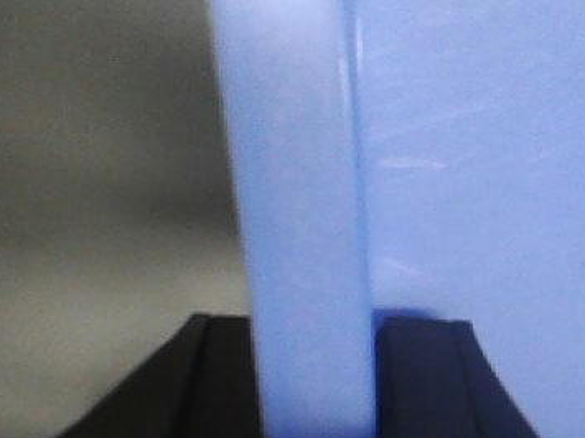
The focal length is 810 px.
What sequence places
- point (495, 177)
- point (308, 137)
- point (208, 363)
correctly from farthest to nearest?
1. point (495, 177)
2. point (208, 363)
3. point (308, 137)

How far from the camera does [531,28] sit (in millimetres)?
118

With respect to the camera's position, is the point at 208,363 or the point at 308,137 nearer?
the point at 308,137

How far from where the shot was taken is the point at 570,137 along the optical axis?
0.13 m

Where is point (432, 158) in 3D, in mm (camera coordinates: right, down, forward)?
(22, -9, 127)

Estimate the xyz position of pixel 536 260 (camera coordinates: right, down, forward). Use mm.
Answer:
(41, 7, 136)

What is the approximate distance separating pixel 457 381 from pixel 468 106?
4.5cm

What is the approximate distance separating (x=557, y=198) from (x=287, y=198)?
2.70 inches

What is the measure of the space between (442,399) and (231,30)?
1.92 inches

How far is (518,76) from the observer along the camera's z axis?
12.1 centimetres

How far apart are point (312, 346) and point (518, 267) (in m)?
0.06

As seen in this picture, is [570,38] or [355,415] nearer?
[355,415]

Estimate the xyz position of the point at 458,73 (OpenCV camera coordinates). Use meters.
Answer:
(0.025, -0.022, 0.120)

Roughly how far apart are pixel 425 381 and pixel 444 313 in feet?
0.13

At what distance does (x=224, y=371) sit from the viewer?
100 mm

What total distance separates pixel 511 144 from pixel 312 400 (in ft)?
0.19

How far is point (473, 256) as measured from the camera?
0.13 meters

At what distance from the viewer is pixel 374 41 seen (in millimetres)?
117

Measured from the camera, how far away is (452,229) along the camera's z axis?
0.433 ft

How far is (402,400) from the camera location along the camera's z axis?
0.09 m

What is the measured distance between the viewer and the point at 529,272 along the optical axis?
136 millimetres

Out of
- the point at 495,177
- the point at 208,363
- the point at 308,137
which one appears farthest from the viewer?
the point at 495,177

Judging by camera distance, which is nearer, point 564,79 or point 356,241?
point 356,241
